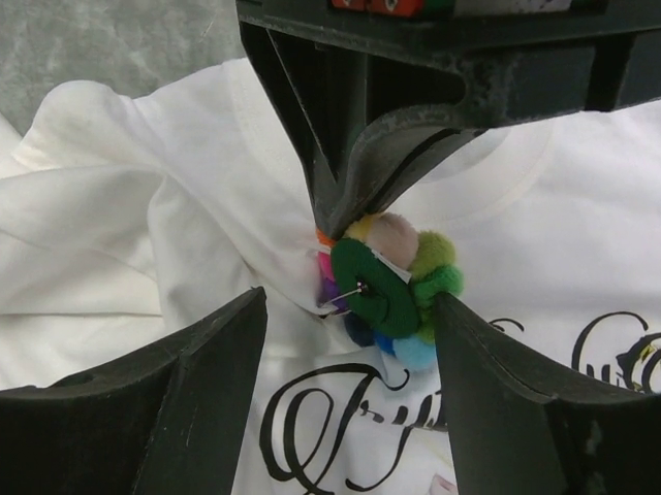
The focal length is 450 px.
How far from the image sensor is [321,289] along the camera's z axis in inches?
7.60

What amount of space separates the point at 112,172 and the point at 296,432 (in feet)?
0.397

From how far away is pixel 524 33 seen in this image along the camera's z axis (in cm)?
5.4

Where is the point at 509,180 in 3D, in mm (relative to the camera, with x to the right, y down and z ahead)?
(91, -34, 221)

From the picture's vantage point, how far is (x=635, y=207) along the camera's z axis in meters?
0.220

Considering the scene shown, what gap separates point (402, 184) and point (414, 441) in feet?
0.367

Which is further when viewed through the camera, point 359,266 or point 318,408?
point 318,408

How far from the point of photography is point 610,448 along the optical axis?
4.5 cm

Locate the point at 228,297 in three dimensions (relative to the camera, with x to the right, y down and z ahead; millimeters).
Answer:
(-36, 18, 165)

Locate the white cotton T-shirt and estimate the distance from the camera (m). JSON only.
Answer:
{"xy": [73, 228], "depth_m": 0.172}

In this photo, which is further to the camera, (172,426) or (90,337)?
(90,337)

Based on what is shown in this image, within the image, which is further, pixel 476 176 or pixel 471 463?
pixel 476 176

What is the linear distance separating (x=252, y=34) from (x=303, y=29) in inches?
1.98

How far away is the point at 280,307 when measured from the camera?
0.191 meters

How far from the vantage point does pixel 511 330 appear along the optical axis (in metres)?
0.196

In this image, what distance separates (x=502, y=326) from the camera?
19.6 centimetres

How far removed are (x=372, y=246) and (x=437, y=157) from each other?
36 millimetres

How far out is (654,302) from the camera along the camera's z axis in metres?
0.204
